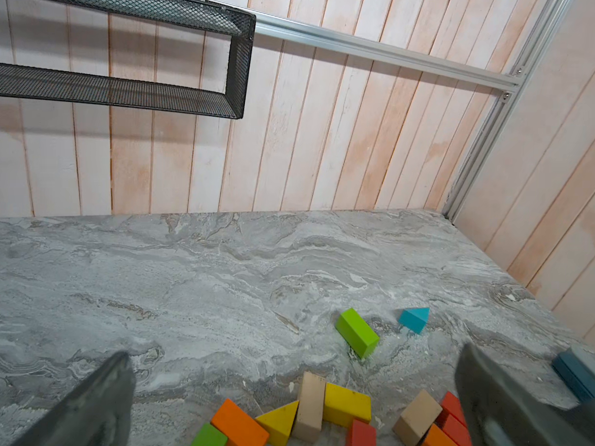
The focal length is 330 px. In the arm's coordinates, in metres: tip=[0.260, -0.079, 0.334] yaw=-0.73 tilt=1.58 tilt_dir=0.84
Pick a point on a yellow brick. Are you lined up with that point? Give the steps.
Yellow brick: at (346, 406)
Spot straight below the gripper: below the picture
Offset right in the picture ~ 0.126 m
Offset up in the picture ~ 0.168 m
Picture right, in the arm's axes = (cos(yaw), sin(yaw)) = (cos(-0.73), sin(-0.73)) = (0.745, -0.667)
Picture up, in the arm's axes = (-sin(yaw), cos(yaw)) = (0.667, 0.745)
Move = offset right * picture right + offset up * picture up = 0.126 * (0.745, -0.667) + 0.168 * (0.667, 0.745) = (0.206, 0.041) m
Goal = tip + move = (0.260, -0.079) + (0.206, 0.041) = (0.466, -0.038) m
Distance to move = sqrt(0.206**2 + 0.041**2) = 0.210 m
Lined up (within 0.02 m)? 0.210 >= 0.02, so no
